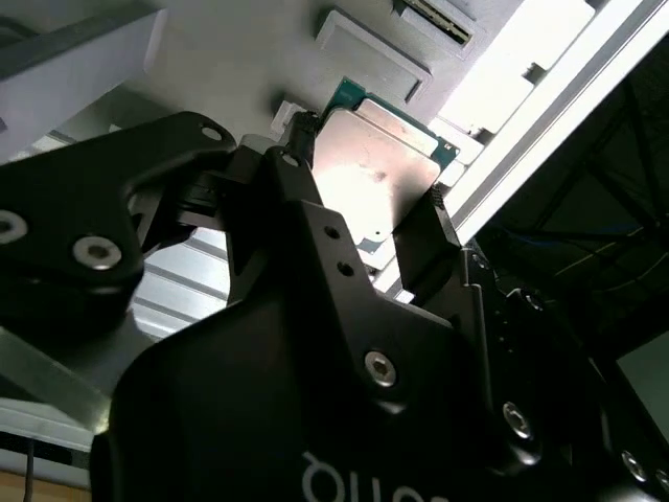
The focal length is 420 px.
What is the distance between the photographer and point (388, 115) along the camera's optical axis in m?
0.134

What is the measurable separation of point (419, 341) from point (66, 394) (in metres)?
0.065

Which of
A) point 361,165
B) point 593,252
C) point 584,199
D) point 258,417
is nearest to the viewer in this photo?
point 258,417

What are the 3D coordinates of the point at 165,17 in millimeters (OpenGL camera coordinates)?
(-80, 111, -196)

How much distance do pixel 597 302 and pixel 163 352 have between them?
1671 millimetres

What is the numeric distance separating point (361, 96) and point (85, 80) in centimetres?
9.8

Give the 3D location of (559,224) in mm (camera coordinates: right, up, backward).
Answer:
(674, 75, -1220)

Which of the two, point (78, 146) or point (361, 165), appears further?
point (361, 165)

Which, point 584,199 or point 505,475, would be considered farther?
point 584,199

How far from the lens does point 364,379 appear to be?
0.063 meters

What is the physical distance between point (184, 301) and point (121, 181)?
0.874 feet

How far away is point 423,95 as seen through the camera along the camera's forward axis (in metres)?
0.213

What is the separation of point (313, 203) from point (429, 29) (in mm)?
124

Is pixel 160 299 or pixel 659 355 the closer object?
pixel 160 299

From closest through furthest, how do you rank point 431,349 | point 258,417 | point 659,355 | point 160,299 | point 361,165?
point 258,417, point 431,349, point 361,165, point 160,299, point 659,355

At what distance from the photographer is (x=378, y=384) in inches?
2.54

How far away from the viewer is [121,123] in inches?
9.18

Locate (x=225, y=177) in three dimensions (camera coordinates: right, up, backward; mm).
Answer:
(-27, 18, -105)

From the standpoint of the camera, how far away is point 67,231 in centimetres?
6.4

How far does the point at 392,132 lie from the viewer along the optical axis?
0.450ft

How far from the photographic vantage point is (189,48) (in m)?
0.205

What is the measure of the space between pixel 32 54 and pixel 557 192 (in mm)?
1261

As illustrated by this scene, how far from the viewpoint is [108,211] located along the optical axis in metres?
0.071
